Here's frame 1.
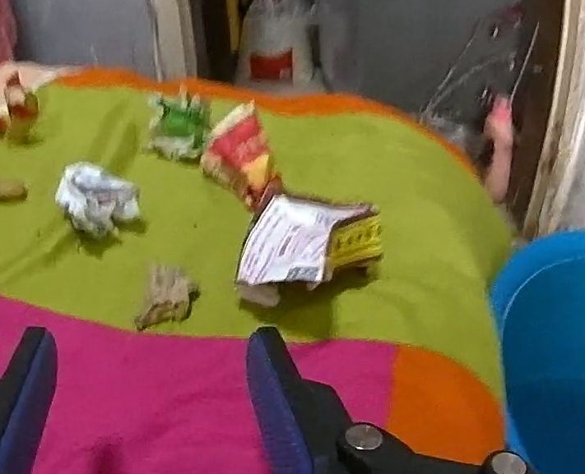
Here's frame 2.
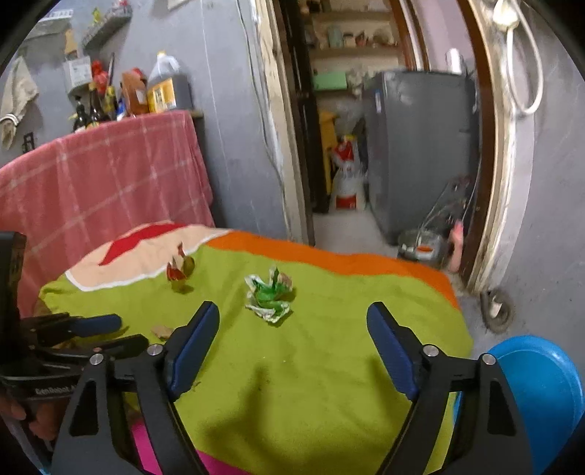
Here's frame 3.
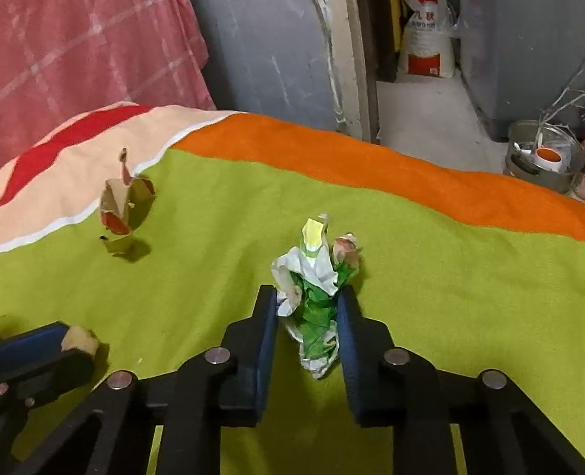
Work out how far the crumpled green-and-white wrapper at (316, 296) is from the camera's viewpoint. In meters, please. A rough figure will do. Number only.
0.12
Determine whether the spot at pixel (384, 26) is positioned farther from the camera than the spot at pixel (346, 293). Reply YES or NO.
YES.
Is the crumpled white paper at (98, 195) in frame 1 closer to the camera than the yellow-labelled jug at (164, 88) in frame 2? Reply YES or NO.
YES.
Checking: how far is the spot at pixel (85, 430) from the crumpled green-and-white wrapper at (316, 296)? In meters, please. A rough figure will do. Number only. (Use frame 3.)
0.09
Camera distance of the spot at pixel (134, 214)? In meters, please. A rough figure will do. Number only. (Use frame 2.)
0.36
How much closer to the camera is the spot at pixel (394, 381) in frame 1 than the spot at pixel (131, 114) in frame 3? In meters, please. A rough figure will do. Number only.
0.08
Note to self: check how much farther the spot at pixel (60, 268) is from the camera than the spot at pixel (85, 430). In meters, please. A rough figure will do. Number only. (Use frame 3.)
0.11
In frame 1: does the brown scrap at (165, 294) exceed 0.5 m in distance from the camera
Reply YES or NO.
NO.
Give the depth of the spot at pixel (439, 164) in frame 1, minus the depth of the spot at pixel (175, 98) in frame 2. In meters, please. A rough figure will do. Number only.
-0.15
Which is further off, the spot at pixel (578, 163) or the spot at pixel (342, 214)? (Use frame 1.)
spot at pixel (578, 163)
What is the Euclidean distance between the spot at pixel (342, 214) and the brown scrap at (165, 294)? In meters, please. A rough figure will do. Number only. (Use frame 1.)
0.08
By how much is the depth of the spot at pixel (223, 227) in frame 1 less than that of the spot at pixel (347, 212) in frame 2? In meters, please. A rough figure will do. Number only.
1.26
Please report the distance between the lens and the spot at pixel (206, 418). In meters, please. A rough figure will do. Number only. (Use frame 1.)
0.16
